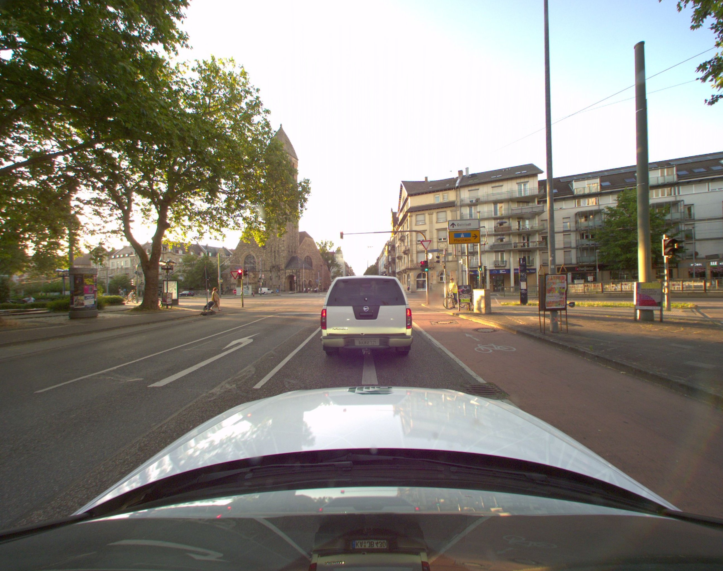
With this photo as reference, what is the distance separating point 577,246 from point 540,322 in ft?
154

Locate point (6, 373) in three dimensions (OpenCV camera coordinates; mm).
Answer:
(-7400, 1817, 5557)

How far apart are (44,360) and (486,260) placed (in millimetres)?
49135

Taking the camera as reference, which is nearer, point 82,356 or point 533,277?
point 82,356

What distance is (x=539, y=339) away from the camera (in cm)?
660

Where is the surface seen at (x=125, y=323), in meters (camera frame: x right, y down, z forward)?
(-11.52, 1.86, 12.95)

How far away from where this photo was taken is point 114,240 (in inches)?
956

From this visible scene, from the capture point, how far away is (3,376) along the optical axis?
5.29 meters

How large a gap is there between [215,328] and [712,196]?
6277 centimetres

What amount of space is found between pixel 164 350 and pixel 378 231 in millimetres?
16381

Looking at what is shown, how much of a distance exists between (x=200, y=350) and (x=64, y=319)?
14.8 m

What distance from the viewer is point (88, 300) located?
1511 centimetres

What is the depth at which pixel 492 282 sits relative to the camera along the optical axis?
49.4m

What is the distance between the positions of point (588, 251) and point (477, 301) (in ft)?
148

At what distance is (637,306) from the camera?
8.85 m

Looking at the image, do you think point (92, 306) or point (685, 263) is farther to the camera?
point (685, 263)

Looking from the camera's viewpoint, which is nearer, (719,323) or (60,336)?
(719,323)

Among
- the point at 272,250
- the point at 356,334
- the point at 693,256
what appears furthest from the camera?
the point at 272,250

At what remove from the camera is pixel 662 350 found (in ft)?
16.6

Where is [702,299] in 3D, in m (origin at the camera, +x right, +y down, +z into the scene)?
(22.22, 1.03, 17.87)

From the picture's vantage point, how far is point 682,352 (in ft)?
16.0

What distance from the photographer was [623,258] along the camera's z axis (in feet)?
117

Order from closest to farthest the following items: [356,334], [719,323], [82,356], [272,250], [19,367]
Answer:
[356,334]
[19,367]
[82,356]
[719,323]
[272,250]
